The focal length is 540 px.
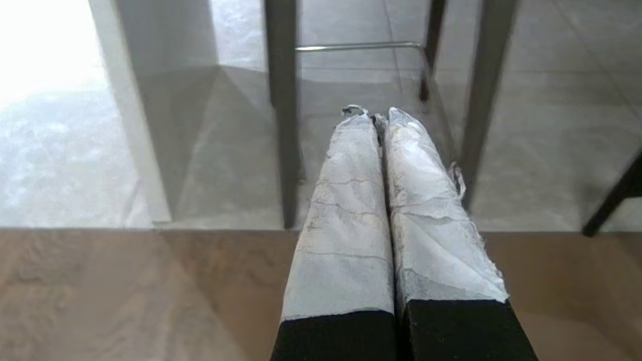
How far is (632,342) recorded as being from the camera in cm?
86.3

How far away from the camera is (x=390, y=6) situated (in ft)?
5.622

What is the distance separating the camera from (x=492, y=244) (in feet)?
3.312

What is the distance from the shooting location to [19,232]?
1.010m

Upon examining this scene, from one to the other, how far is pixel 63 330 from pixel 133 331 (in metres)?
0.112

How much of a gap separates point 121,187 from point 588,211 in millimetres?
950

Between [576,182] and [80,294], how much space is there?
99.2cm

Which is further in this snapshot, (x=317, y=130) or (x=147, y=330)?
(x=317, y=130)

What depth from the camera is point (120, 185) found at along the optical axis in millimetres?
1104

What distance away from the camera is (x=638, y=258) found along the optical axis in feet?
3.230

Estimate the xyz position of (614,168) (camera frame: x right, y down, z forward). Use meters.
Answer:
(0.643, -0.026, 1.151)

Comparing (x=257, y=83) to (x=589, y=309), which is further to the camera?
(x=257, y=83)

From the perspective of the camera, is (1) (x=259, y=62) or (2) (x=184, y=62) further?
(1) (x=259, y=62)

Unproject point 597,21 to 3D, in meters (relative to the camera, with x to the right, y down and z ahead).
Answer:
(0.878, -0.505, 1.651)

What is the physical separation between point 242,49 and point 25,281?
0.839m

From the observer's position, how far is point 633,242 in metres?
1.010

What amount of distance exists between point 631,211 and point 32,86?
1435mm

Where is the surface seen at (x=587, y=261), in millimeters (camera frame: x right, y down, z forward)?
(492, 149, 978)

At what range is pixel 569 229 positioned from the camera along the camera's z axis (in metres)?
1.030

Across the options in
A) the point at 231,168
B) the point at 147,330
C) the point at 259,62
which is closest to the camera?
the point at 147,330

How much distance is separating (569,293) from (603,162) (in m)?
0.384

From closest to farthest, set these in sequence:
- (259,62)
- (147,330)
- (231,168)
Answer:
1. (147,330)
2. (231,168)
3. (259,62)

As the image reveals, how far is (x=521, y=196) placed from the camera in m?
1.095
